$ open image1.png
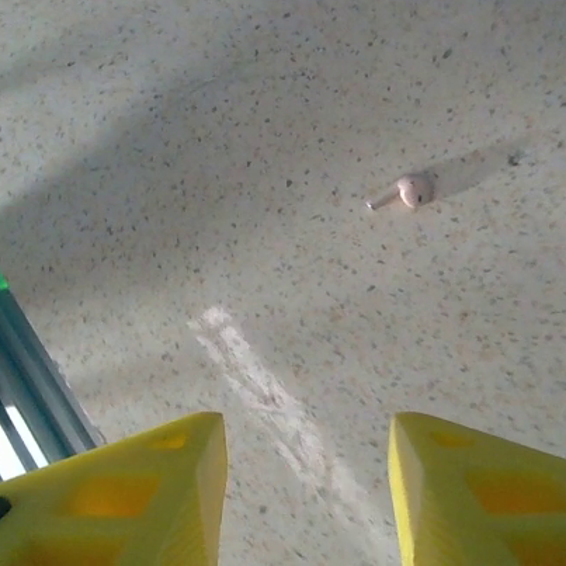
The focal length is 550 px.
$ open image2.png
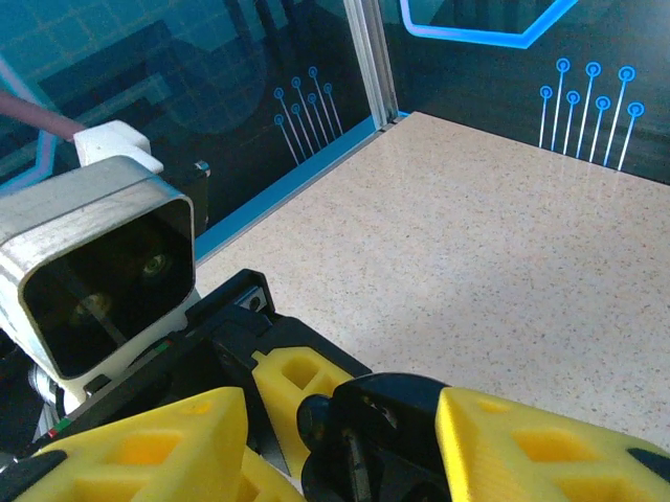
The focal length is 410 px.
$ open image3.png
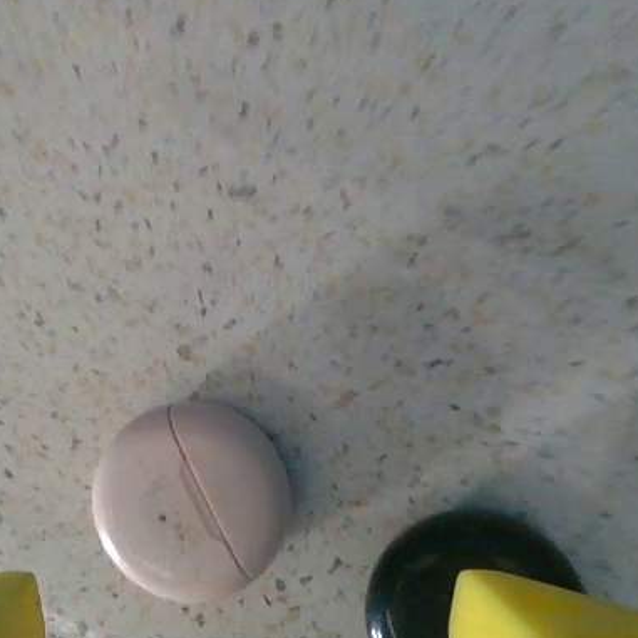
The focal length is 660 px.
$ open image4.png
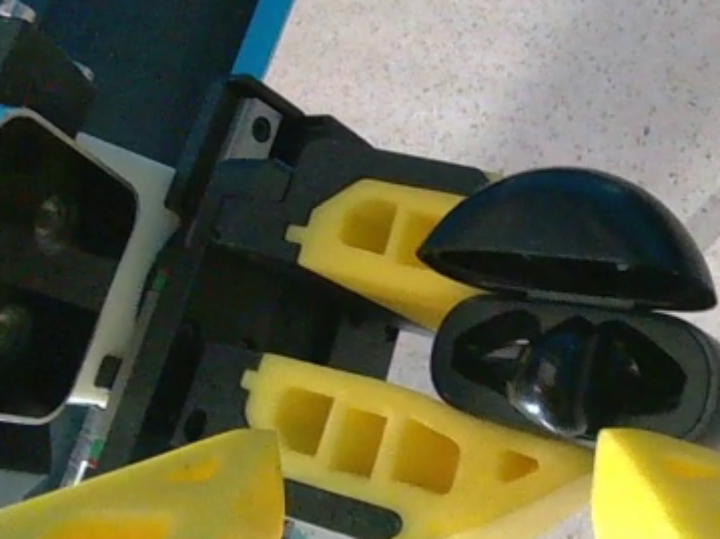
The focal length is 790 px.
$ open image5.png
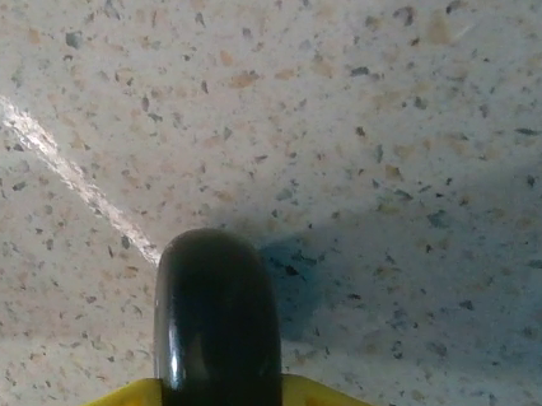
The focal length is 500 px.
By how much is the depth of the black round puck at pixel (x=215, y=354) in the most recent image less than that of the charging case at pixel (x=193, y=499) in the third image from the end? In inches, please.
2.9 inches.

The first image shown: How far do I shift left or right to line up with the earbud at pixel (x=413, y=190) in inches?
2.2 inches to the right.

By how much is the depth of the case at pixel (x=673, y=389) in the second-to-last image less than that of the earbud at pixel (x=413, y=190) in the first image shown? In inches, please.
6.3 inches.

